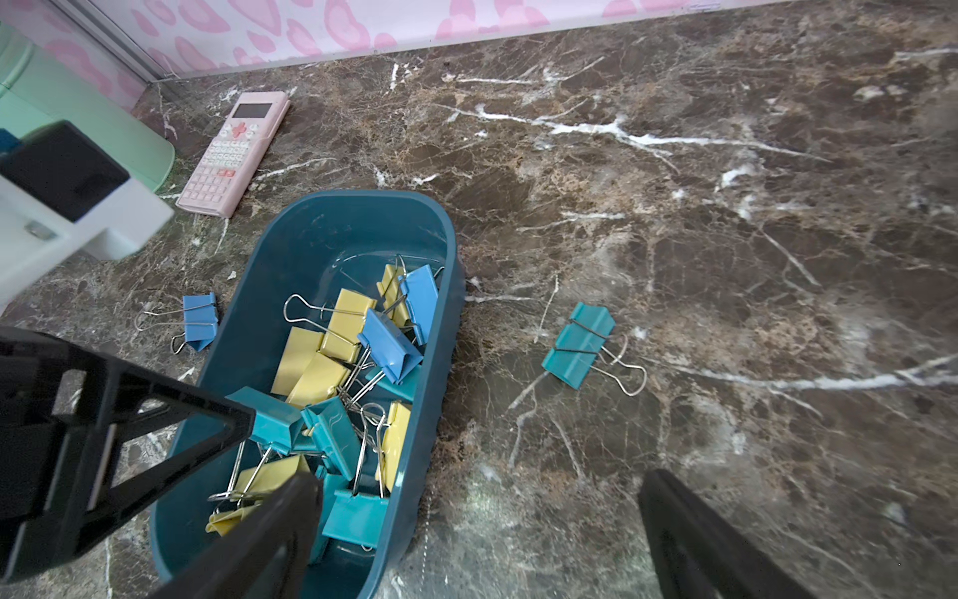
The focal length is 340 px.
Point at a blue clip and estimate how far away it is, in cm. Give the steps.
Pixel: (397, 356)
Endpoints: (371, 356), (400, 330)
Span in the image = √((400 − 371)² + (356 − 330)²) = 39 px
Actual span ≈ 2.8 cm
Distance = focal length × actual span / span in the image = 340 × 2.8 / 39 = 24.4 cm
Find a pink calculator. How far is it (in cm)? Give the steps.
Pixel: (221, 177)
Endpoints: (201, 213), (268, 92)
Span in the image = √((268 − 201)² + (213 − 92)²) = 138 px
Actual span ≈ 16.4 cm
Distance = focal length × actual span / span in the image = 340 × 16.4 / 138 = 40.4 cm
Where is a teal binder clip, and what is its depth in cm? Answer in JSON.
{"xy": [277, 425], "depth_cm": 22.7}
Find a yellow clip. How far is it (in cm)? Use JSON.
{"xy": [304, 340], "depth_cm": 27.2}
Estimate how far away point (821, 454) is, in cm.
18.2
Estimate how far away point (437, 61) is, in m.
0.38
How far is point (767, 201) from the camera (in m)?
0.23
